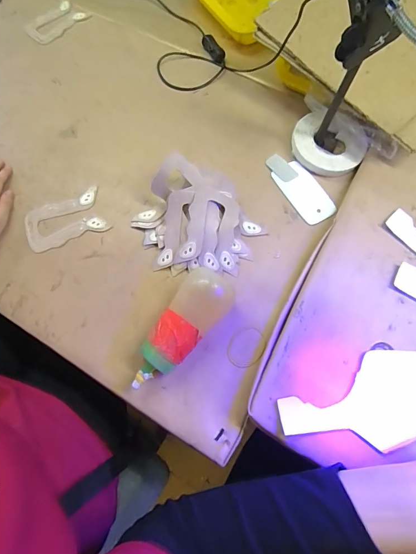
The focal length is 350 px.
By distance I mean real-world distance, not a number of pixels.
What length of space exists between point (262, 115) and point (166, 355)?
15.94 inches

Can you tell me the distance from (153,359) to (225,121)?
1.269 ft

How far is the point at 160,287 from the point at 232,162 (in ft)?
0.750

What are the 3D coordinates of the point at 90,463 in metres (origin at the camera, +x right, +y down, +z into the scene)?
(-0.149, 0.231, 0.451)

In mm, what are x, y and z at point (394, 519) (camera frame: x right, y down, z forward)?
(135, 176, 282)

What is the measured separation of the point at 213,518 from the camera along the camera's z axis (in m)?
0.340

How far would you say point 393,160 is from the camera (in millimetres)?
491

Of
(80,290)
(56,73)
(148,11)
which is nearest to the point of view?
(80,290)

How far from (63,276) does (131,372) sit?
0.157 meters

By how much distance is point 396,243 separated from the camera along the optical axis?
0.457 meters

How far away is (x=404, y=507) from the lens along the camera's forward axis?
28.2cm

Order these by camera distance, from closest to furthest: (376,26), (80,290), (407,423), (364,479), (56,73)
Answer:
(364,479) → (376,26) → (407,423) → (80,290) → (56,73)

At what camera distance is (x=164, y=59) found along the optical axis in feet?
1.856

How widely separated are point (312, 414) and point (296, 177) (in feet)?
1.054

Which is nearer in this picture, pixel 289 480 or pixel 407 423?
pixel 289 480

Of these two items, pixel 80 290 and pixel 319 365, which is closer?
pixel 319 365

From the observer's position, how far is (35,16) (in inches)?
23.06

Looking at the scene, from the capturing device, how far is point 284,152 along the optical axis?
0.529m

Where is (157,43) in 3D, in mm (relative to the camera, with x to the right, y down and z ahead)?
(-92, -423, 584)

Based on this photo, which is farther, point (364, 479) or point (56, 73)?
point (56, 73)

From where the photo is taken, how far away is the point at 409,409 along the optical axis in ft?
1.309

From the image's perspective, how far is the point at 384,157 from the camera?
48.3 cm

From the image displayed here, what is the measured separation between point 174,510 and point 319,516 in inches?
5.63
